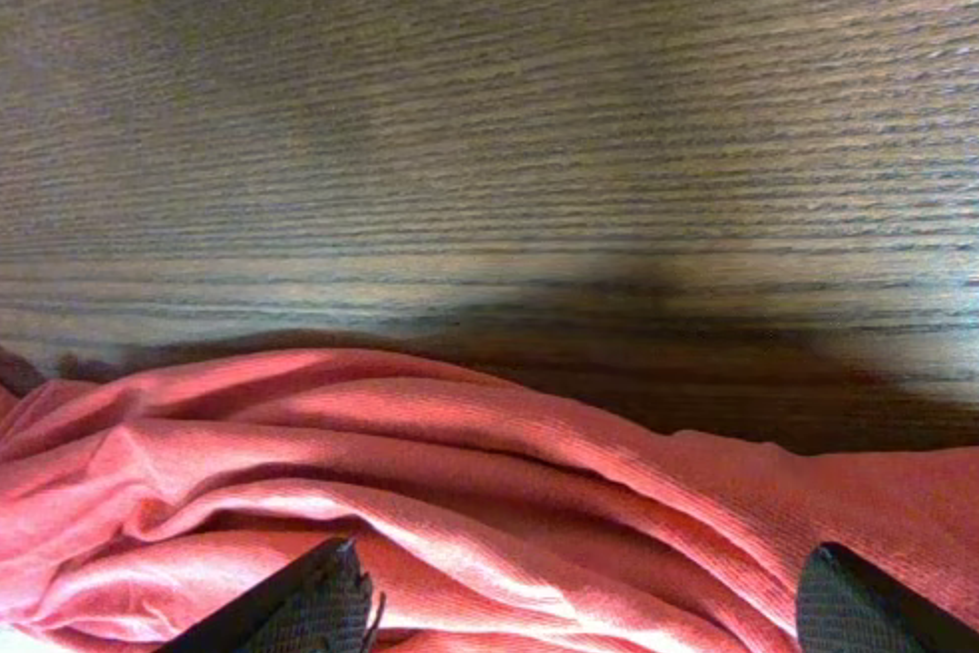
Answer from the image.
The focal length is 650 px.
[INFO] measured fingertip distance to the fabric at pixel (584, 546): 40 mm
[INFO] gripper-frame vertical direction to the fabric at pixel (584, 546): down
